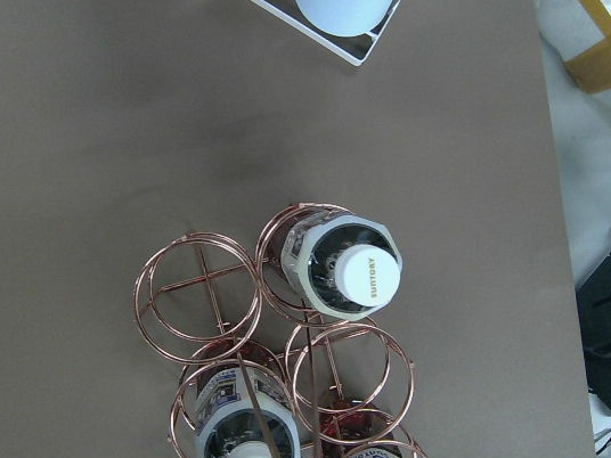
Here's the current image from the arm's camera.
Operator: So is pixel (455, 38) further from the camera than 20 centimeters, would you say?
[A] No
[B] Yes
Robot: B
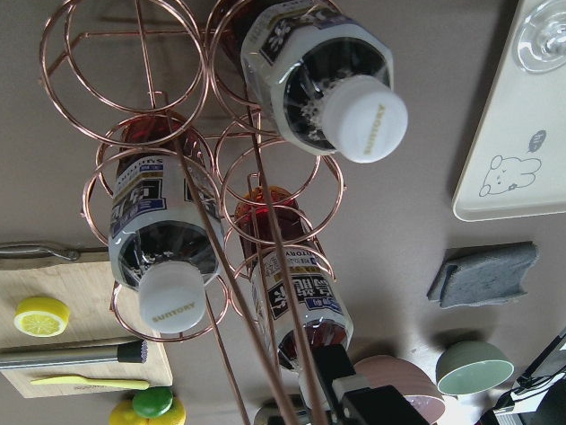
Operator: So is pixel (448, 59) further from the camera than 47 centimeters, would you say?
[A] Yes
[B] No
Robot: B
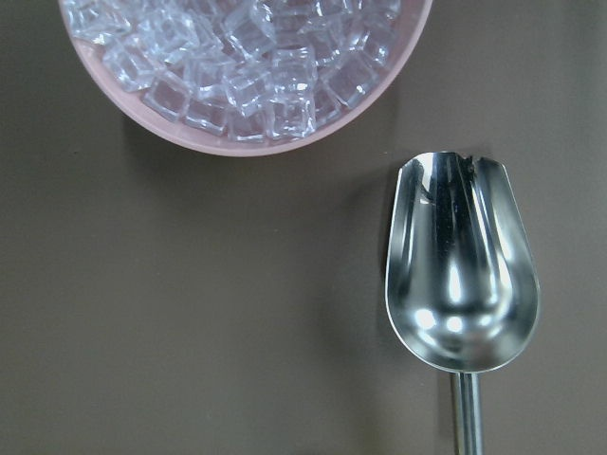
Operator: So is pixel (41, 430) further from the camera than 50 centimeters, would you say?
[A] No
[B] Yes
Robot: A
